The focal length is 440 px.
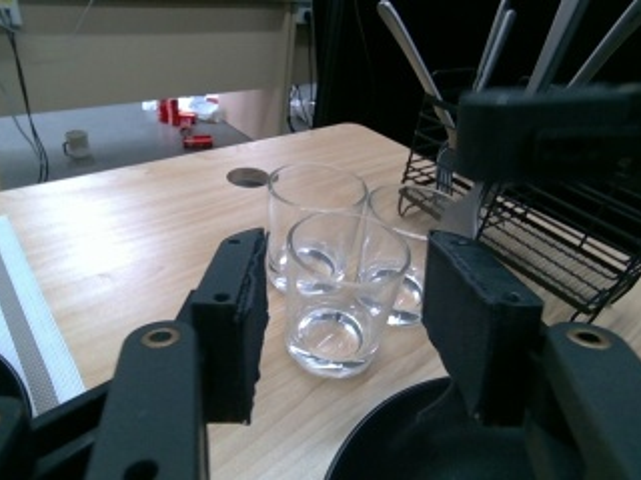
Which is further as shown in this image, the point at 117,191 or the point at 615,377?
the point at 117,191

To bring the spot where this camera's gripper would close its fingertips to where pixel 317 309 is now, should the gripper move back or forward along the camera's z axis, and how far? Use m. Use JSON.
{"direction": "forward", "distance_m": 0.133}

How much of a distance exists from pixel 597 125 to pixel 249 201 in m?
0.368

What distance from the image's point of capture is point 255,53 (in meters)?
1.773

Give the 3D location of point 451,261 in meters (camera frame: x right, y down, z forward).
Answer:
(0.026, 0.004, 0.087)

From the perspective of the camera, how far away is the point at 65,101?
4.588ft

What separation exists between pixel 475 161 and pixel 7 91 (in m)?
1.590

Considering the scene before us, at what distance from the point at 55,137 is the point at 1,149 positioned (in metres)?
0.257

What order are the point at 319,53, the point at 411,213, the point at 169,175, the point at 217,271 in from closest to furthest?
the point at 217,271 → the point at 411,213 → the point at 169,175 → the point at 319,53

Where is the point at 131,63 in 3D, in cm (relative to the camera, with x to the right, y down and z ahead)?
(-65.8, -61.6, 147.6)

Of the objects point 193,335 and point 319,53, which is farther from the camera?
point 319,53

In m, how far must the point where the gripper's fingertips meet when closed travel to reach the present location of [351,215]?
0.176

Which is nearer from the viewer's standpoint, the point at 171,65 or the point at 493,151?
the point at 493,151

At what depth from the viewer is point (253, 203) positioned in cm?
44.8

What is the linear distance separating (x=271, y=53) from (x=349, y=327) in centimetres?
179.9

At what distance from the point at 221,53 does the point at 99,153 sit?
0.724 metres

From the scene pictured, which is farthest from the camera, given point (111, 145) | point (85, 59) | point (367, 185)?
point (111, 145)

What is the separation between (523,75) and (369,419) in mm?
1207

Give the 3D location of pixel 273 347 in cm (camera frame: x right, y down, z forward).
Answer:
(-3.2, 7.3, 29.5)

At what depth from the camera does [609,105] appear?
10.8 centimetres

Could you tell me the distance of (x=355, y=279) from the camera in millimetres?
316

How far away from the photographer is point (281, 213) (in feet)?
0.971

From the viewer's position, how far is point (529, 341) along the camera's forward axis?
72mm

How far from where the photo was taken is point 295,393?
0.879ft

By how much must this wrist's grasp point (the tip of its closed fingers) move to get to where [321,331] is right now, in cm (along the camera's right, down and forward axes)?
(-0.7, 4.7, 14.3)

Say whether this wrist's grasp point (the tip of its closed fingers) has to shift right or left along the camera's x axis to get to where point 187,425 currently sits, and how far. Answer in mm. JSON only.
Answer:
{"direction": "left", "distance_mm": 22}

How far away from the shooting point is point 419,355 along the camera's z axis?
0.306 metres
